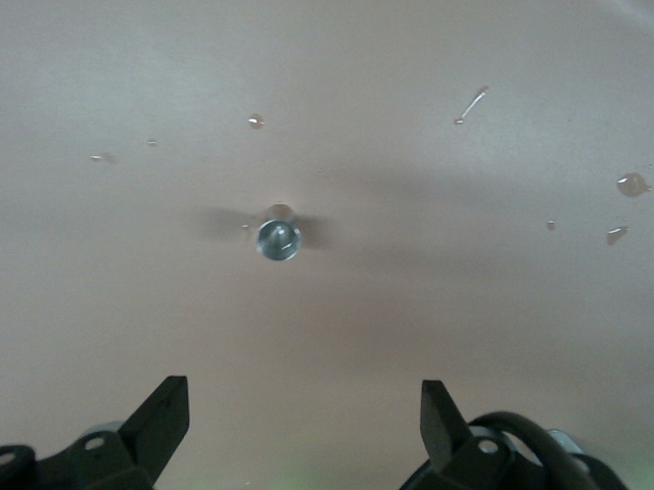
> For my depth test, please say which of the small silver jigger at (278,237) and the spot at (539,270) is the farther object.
I'd go with the spot at (539,270).
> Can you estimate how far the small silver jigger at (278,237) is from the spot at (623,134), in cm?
The distance is about 52.2 cm.
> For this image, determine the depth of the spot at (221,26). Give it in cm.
Depth: 47.4 cm.
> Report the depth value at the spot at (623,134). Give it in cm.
Approximately 56.8 cm.
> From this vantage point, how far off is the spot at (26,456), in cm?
Its depth is about 9.5 cm.
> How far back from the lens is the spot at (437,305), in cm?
Looks like 61.3 cm.
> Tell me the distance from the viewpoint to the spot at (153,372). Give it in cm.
That's 59.1 cm.
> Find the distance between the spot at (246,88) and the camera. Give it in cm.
That's 49.6 cm.
